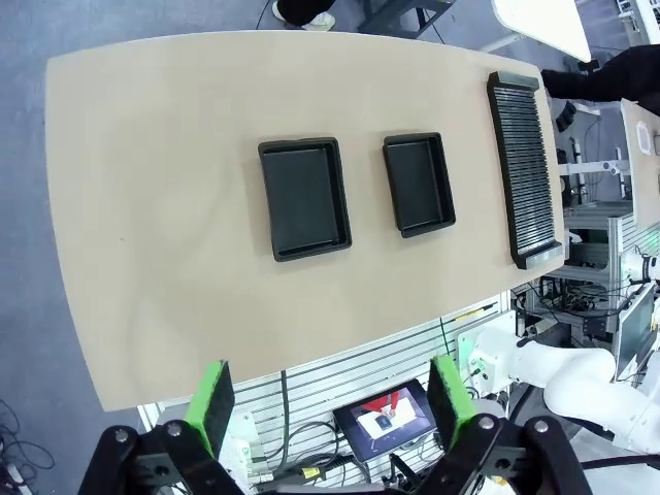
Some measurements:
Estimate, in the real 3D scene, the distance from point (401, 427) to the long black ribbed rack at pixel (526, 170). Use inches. About 27.6 inches.
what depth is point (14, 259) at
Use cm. About 105.5 centimetres.
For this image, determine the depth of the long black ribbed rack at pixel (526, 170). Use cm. About 82.9 centimetres.
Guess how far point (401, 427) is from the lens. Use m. About 0.806 metres.
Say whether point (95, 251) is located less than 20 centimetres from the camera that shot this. No.
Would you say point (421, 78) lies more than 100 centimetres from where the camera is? No.
